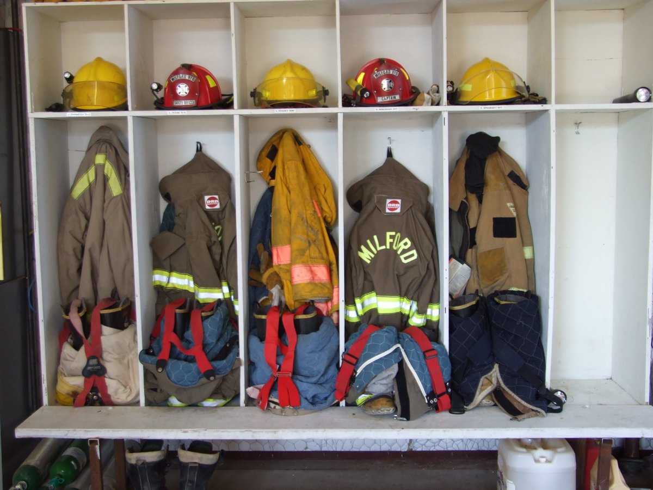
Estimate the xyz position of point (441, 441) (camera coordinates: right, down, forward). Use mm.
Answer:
(620, 1064, 2938)

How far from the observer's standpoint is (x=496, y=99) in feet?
8.11

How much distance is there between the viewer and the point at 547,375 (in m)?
2.51

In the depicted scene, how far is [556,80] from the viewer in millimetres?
2740

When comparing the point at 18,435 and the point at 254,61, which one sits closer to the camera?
the point at 18,435

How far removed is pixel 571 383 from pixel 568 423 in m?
0.50

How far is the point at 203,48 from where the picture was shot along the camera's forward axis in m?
2.75

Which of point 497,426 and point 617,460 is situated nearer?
point 497,426

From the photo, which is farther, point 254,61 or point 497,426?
point 254,61

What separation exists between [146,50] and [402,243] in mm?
1558

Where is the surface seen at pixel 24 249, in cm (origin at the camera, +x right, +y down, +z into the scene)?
(-148, 2, 266)

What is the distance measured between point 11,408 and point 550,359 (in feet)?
8.35

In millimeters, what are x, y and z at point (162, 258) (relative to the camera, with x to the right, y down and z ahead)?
(-794, 67, 2627)

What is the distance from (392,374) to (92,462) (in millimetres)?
1368

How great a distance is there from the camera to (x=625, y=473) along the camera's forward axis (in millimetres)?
2732

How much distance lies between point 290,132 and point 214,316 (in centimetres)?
96

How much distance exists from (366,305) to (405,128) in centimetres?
92

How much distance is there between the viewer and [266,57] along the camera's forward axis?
2.75 m

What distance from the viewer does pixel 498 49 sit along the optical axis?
273cm

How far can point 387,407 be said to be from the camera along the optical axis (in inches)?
92.8

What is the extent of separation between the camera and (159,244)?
2.60 metres
